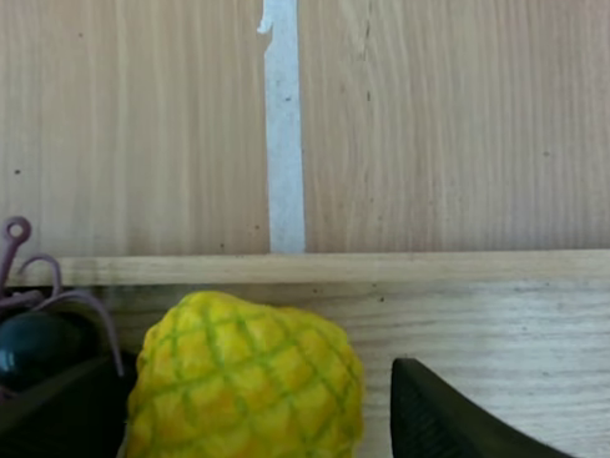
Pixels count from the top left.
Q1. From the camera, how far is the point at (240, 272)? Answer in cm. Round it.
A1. 14 cm

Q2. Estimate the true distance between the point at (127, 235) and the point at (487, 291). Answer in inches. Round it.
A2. 5 in

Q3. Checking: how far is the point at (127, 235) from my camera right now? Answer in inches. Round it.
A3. 7 in

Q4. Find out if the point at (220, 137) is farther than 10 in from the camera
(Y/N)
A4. N

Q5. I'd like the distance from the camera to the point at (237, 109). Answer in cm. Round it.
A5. 17 cm

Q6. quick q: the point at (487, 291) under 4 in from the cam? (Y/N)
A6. N

